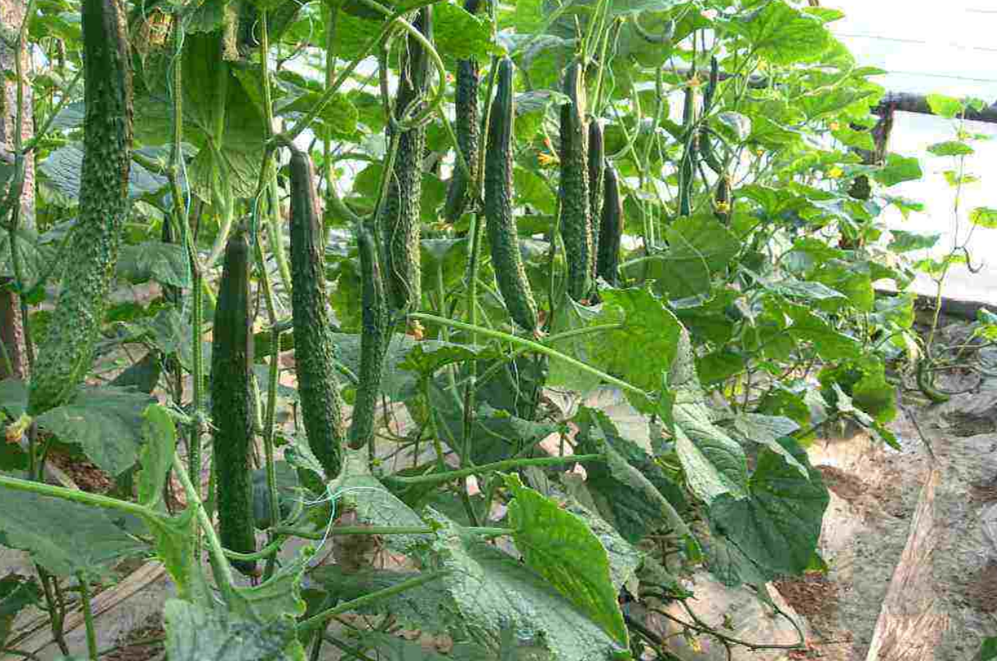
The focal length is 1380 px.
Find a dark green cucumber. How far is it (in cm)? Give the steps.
Position in the image: (232, 401)
Edges: (232, 234), (238, 570)
Apparent size = sqrt((238 - 232)^2 + (570 - 234)^2) = 336 px
True size ≈ 25.9 cm
Depth = focal length * true size / apparent size = 1380 * 25.9 / 336 = 106.4 cm
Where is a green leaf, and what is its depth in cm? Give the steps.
Position in the image: (703, 435)
Edges: (683, 333), (723, 493)
Apparent size = sqrt((723 - 683)^2 + (493 - 333)^2) = 165 px
True size ≈ 15.9 cm
Depth = focal length * true size / apparent size = 1380 * 15.9 / 165 = 133.0 cm
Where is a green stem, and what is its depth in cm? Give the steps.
Position in the image: (530, 346)
Edges: (414, 312), (646, 392)
Apparent size = sqrt((646 - 414)^2 + (392 - 312)^2) = 245 px
True size ≈ 21.2 cm
Depth = focal length * true size / apparent size = 1380 * 21.2 / 245 = 119.4 cm
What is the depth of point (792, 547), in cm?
152.6
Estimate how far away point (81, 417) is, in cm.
124.8
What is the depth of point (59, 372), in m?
0.95
